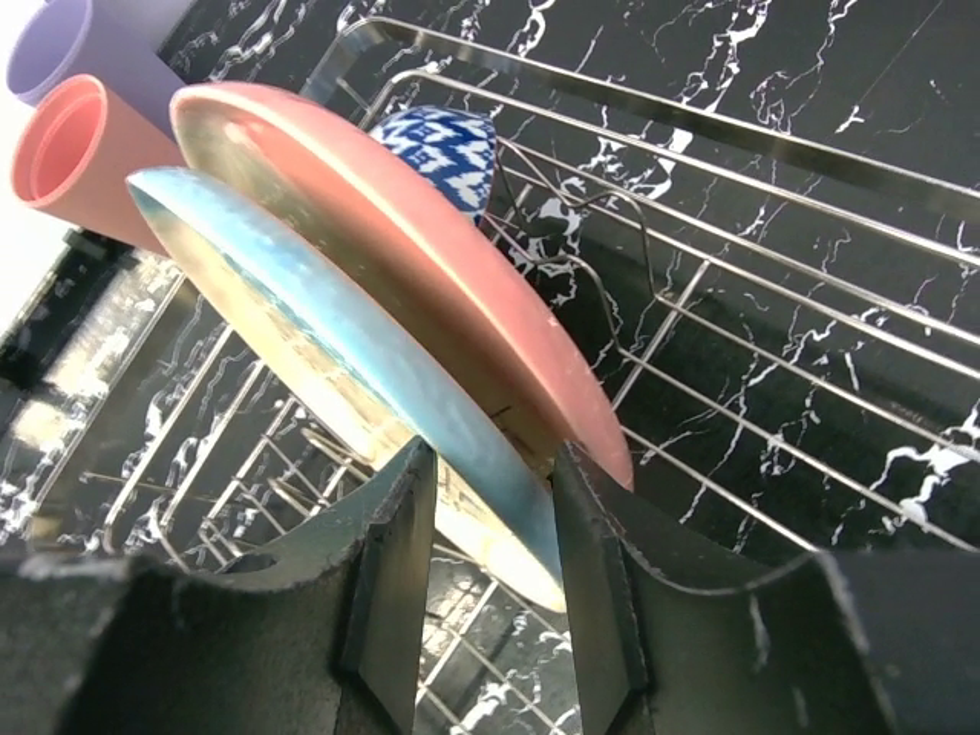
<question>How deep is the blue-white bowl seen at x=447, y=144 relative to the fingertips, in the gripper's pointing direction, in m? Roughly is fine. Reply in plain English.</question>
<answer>Measured along the approach axis, the fingertips are short of the blue-white bowl seen at x=447, y=144 by 0.15 m.</answer>
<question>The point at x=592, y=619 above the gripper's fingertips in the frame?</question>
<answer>No.</answer>
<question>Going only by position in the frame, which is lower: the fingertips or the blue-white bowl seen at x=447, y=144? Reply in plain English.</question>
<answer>In the frame, the fingertips appear lower than the blue-white bowl seen at x=447, y=144.</answer>
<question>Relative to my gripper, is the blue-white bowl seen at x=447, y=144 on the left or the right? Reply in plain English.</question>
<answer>The blue-white bowl seen at x=447, y=144 lies to the gripper's left.</answer>
